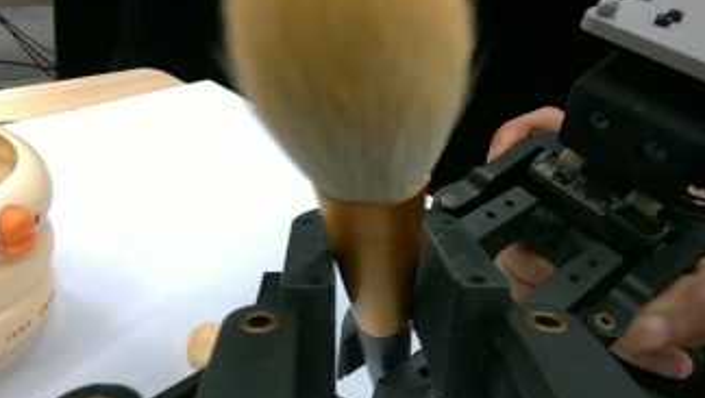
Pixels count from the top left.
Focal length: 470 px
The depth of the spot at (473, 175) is 174 mm.
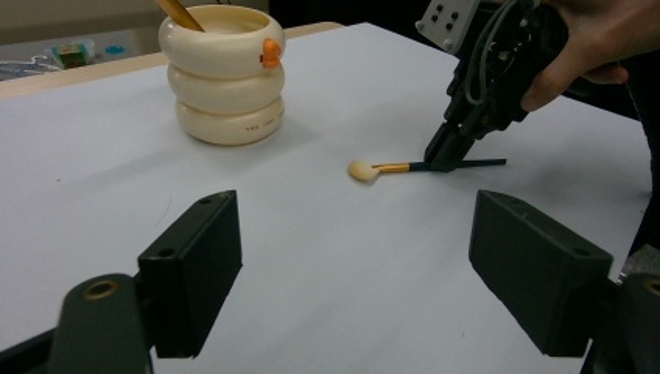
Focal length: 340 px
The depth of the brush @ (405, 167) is 310 mm.
